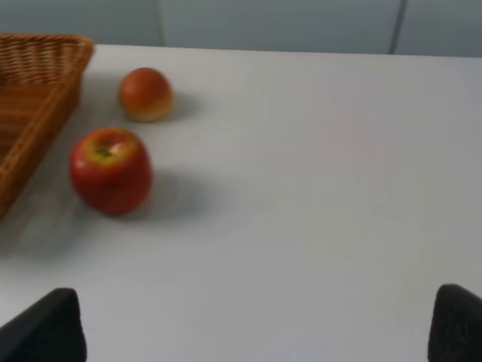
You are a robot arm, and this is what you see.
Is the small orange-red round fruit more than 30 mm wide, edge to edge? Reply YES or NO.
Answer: YES.
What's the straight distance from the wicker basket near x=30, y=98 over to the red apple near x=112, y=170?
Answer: 244 mm.
